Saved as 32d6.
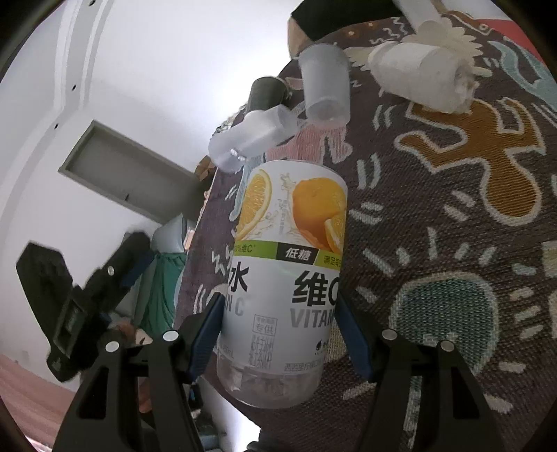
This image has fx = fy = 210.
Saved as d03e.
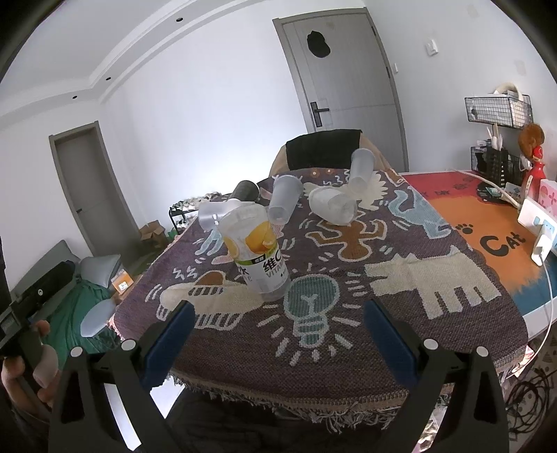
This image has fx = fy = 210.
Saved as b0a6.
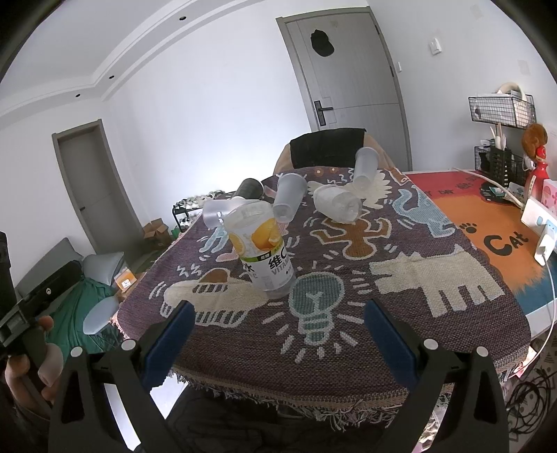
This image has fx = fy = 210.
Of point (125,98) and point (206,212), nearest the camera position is point (206,212).
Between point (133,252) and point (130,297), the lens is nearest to point (130,297).
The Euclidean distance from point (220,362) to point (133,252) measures 296.4 cm.
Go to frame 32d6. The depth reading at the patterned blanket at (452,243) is 10.9 cm.
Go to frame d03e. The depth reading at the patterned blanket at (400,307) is 22.3 cm.
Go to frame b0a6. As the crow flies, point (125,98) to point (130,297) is 284.7 cm.
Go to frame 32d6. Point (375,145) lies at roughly 18.9 cm from the camera.
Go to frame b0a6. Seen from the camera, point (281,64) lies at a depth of 142.4 cm.
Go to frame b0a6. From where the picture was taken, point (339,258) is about 34.1 cm away.
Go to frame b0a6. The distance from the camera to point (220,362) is 22.9 cm.
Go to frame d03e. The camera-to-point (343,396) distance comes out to 16.3 cm.
